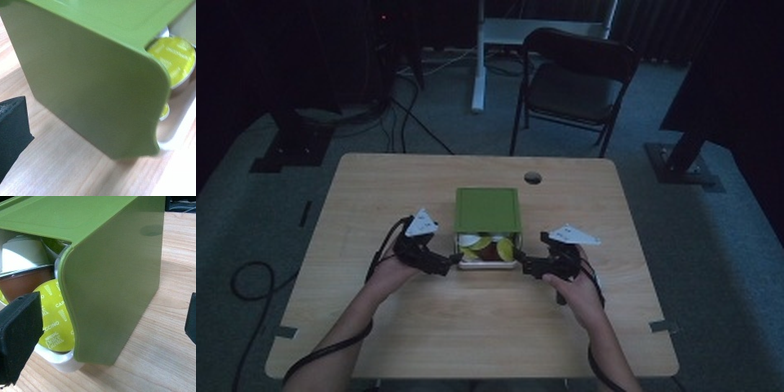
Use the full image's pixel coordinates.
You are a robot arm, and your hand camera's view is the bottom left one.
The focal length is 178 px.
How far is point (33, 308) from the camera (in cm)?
8.0
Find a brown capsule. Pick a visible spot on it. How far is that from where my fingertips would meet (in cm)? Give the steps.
Where the fingertips would meet: at (110, 304), depth ≈ 11.2 cm
Brown capsule: at (24, 279), depth ≈ 13.8 cm
Ahead = object depth − fingertip depth = 13.8 − 11.2 = 2.6 cm
Right of the fingertips ≈ -6.5 cm
Down from the fingertips ≈ -1.8 cm
Total distance = √(ahead² + right² + down²) = √(2.6² + (-6.5)² + (-1.8)²) = 7.2 cm
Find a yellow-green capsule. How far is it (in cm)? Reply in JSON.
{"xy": [55, 318], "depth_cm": 12.5}
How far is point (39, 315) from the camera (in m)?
0.086
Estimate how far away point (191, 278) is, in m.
0.231
